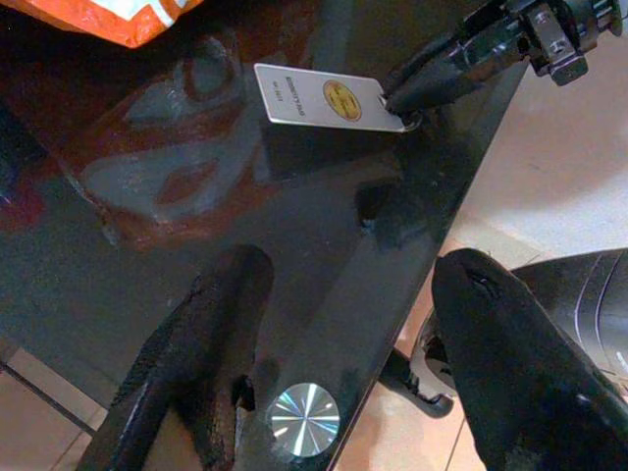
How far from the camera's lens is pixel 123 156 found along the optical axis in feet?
0.76

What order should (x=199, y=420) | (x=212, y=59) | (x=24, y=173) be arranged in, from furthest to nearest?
1. (x=212, y=59)
2. (x=24, y=173)
3. (x=199, y=420)

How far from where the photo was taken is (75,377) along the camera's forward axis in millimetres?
182

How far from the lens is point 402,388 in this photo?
0.75m

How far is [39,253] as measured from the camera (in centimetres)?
20.4

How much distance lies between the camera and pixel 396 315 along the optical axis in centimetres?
21.1

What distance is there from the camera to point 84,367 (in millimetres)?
184

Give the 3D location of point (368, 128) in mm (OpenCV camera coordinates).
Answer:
(30, -65, 237)

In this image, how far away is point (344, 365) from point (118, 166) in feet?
0.55

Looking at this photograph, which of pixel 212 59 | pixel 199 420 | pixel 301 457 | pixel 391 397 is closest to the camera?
pixel 199 420

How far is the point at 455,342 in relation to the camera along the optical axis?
8.8cm

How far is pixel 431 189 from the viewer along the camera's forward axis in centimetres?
24.3

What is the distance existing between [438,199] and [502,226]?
0.70 metres

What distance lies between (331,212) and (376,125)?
0.201ft

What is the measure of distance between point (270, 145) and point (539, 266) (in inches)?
9.81

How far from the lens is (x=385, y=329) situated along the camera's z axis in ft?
0.68

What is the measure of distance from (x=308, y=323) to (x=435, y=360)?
0.35 meters

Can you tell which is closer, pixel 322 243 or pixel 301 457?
pixel 301 457

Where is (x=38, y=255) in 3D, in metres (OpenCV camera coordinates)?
(-0.143, 0.009, 0.203)

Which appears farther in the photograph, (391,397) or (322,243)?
(391,397)

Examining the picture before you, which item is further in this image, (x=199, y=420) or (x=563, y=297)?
(x=563, y=297)

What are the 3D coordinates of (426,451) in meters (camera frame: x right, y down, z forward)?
(0.197, 0.389, 0.721)

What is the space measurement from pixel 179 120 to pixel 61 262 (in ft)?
0.34
